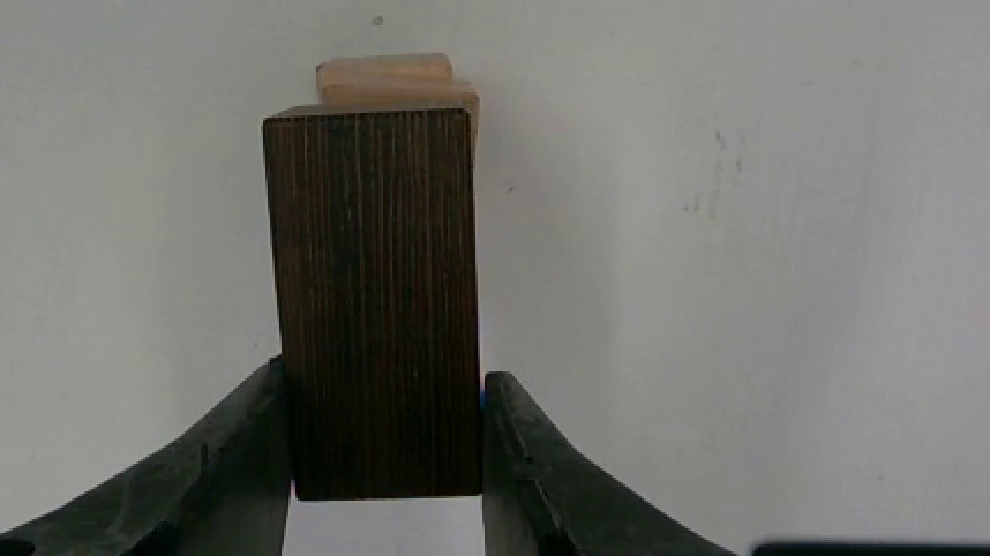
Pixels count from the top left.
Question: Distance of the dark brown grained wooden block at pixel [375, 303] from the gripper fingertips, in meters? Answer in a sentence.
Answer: The gap from the gripper tips to the dark brown grained wooden block at pixel [375, 303] is around 0.021 meters.

